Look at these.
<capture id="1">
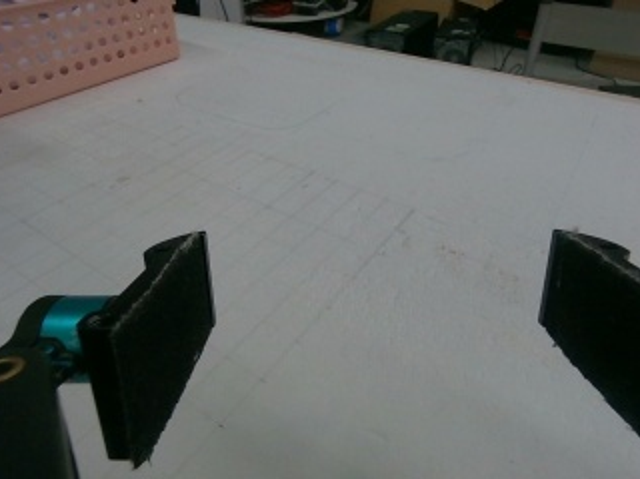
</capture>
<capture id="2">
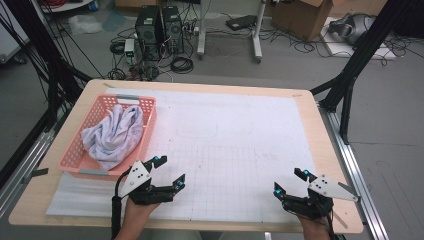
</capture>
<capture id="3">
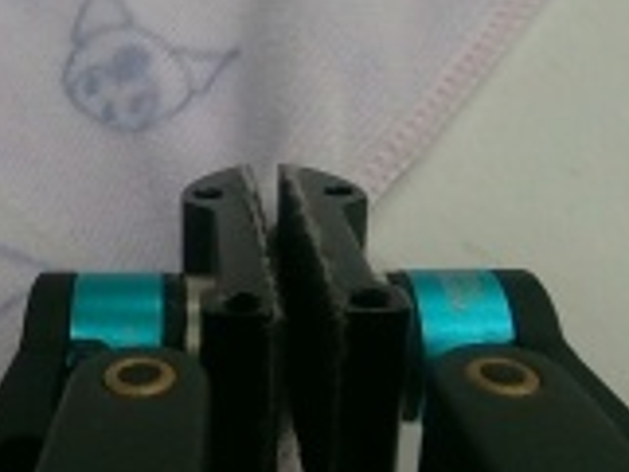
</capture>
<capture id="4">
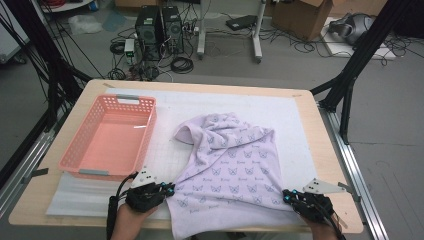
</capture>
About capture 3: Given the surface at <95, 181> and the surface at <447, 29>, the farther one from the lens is the surface at <447, 29>.
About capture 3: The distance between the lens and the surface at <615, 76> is 141 millimetres.
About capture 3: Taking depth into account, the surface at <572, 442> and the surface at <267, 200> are 52 millimetres apart.
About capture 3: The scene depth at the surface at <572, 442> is 65 millimetres.
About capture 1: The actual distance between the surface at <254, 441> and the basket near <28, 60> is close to 400 millimetres.
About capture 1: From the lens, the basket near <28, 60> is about 387 millimetres away.
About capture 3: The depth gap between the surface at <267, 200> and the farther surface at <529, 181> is 23 millimetres.
